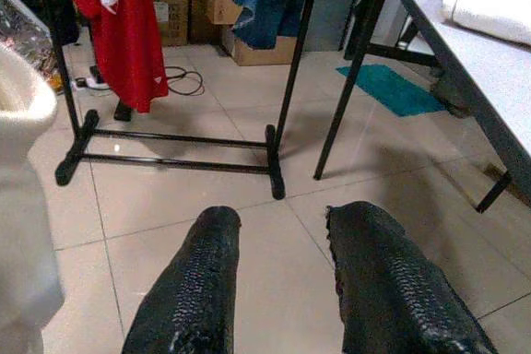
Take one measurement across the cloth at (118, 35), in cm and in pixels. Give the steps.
Physical size: about 17.3 cm
Edge pixels: (93, 41), (158, 28)
Apparent size = sqrt((158 - 93)^2 + (41 - 28)^2) = 66 px
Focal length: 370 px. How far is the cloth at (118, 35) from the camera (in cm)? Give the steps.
Distance from the camera = focal length * physical size / apparent size = 370 * 17.3 / 66 = 97.0 cm
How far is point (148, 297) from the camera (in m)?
0.066
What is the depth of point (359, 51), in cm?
91.6
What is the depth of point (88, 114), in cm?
123.3
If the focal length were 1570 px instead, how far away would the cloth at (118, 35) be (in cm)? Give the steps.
Distance from the camera = focal length * physical size / apparent size = 1570 * 17.3 / 66 = 411.5 cm
